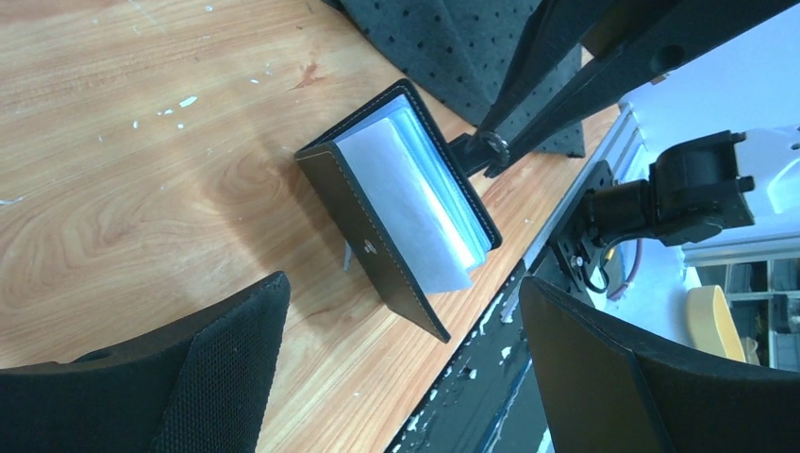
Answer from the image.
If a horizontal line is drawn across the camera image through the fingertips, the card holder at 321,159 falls above it.
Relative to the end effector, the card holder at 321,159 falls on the left.
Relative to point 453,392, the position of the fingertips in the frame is higher.
